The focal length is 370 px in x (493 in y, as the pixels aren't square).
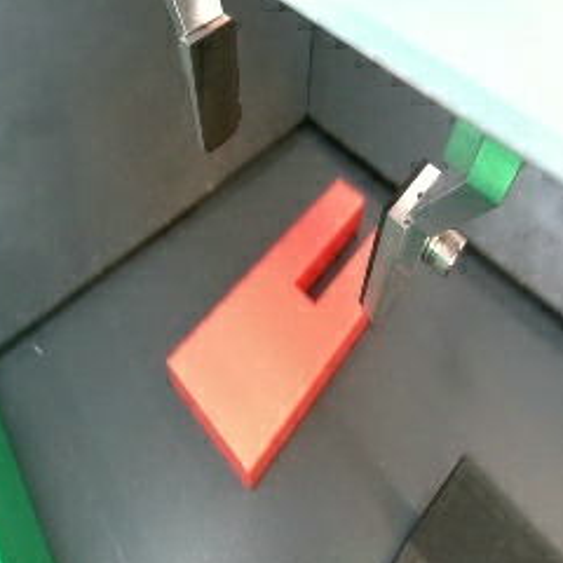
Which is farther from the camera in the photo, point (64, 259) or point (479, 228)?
point (479, 228)

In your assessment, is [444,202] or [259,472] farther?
[259,472]

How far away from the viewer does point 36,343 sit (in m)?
0.22

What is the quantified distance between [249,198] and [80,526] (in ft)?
0.62

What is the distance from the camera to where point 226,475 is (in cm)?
18.9

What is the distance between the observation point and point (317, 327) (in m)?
0.20

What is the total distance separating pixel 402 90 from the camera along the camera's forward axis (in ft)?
0.92

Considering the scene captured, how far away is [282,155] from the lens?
30.8 centimetres

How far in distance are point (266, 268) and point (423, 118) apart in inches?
5.97

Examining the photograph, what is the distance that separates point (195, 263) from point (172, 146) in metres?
0.07

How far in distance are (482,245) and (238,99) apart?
186 millimetres

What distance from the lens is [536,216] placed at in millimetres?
237

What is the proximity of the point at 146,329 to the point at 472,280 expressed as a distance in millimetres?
219

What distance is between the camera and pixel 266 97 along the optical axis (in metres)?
0.30

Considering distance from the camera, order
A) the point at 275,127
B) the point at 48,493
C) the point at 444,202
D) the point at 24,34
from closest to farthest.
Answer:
the point at 444,202, the point at 48,493, the point at 24,34, the point at 275,127

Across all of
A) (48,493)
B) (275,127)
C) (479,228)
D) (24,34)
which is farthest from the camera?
(275,127)

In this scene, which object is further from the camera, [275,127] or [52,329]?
[275,127]

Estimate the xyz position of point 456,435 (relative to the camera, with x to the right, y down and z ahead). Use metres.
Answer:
(0.096, 0.063, 0.203)

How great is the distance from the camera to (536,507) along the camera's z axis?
0.19m

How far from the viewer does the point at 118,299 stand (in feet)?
0.78

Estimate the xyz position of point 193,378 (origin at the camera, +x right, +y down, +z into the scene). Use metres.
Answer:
(-0.045, 0.037, 0.186)

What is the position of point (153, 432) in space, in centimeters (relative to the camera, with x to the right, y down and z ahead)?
(-6.9, 6.2, 19.7)
